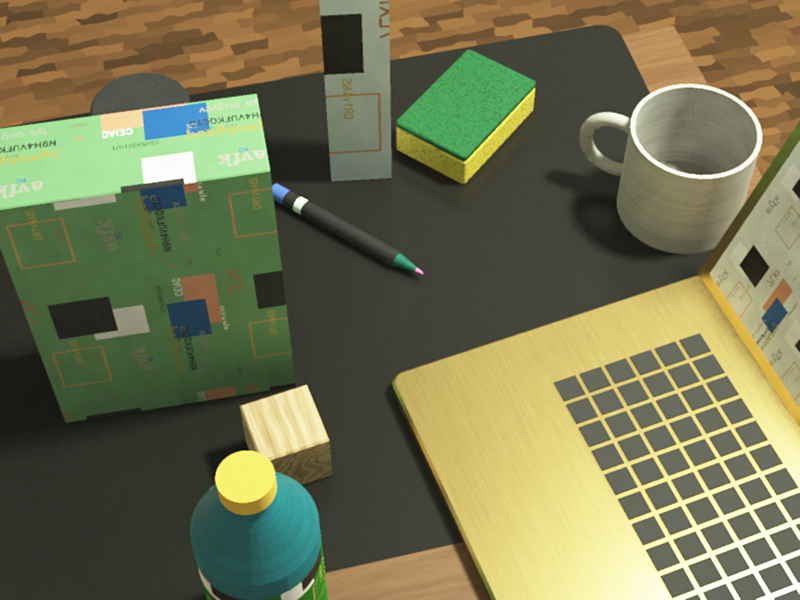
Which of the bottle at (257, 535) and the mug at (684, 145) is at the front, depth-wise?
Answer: The bottle, it seems.
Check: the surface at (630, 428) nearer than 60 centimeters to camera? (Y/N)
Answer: N
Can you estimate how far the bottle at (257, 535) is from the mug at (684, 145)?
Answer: Close to 50.3 centimeters.
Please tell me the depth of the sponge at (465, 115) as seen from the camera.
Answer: I'd say 105.4 centimeters.
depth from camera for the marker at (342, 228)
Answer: Approximately 101.4 centimeters.
